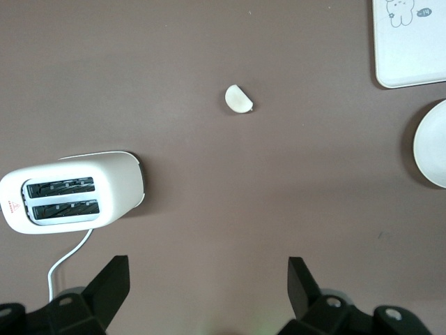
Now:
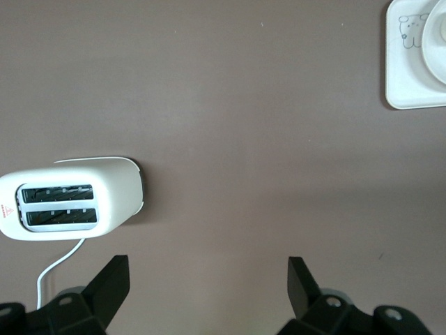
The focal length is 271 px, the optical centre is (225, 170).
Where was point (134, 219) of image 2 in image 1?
[136, 210]
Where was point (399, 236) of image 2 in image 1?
[397, 214]
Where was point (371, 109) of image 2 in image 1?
[362, 90]
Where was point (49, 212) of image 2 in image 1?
[54, 206]
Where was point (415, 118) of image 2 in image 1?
[407, 97]
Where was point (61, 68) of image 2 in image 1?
[58, 68]
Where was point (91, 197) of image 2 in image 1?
[93, 189]
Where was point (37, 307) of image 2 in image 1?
[50, 300]
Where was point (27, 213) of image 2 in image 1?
[33, 207]
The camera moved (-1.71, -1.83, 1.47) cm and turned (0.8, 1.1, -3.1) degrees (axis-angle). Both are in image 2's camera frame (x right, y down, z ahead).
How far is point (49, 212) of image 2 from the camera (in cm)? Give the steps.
Match in image 1: (54, 206)
Lens distortion: small
Corrected for the turn = (54, 206) rotated by (-0.8, -1.1, 3.1) degrees = (44, 201)
Parallax in y = 201 − 212 = -11 px
Pixels from centre = 201 − 170 = 31 px
Depth = (focal length × move down − pixels from centre × move ahead) ÷ parallax = (271 × (-1.83) − 31 × 1.47) ÷ (-11) = (-495.93 − 45.57) ÷ (-11) = -541.5 ÷ (-11) = 49.2 cm
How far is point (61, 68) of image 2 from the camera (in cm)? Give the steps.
Match in image 1: (58, 68)
Lens distortion: small
Corrected for the turn = (58, 68) rotated by (-0.8, -1.1, 3.1) degrees = (57, 62)
Parallax in y = 62 − 68 = -6 px, too small to triangulate
Depth ≈ 58.8 cm
